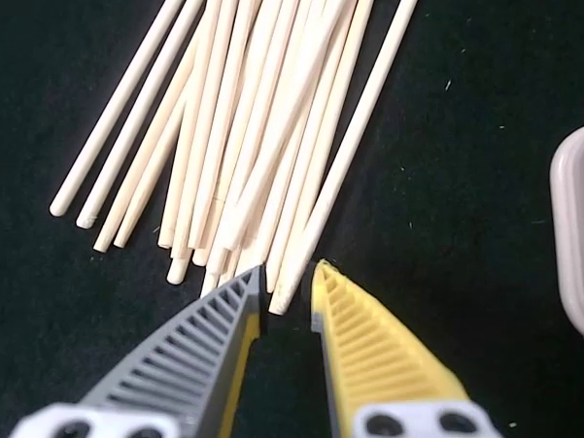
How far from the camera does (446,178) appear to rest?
0.478 ft

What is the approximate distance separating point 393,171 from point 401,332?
6.6cm

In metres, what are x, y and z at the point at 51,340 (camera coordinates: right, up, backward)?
(-0.085, -0.043, -0.157)

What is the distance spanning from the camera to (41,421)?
7.2cm

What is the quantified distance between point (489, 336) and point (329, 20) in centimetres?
11.6

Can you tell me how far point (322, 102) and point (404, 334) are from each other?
0.288ft

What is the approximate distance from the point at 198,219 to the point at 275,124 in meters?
0.042

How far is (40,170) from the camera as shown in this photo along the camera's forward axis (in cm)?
17.1

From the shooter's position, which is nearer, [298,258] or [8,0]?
[298,258]

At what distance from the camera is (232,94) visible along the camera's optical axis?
0.520ft

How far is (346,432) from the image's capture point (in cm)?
7.7

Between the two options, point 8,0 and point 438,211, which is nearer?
point 438,211

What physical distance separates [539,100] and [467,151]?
2.8 cm

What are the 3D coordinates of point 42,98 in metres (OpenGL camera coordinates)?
(-0.101, 0.049, -0.177)

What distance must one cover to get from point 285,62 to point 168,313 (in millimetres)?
97

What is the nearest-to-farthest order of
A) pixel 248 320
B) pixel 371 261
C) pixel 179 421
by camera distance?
pixel 179 421 < pixel 248 320 < pixel 371 261

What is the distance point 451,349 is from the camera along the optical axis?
13.6 centimetres

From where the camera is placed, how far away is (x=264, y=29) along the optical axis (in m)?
0.162

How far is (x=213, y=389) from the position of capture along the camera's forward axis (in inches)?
3.32

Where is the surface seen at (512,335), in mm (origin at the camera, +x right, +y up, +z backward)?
(66, -35, -134)

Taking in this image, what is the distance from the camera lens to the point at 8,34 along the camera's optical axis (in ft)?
0.612

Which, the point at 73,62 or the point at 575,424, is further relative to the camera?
the point at 73,62

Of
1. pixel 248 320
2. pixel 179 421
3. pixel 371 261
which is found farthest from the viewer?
pixel 371 261
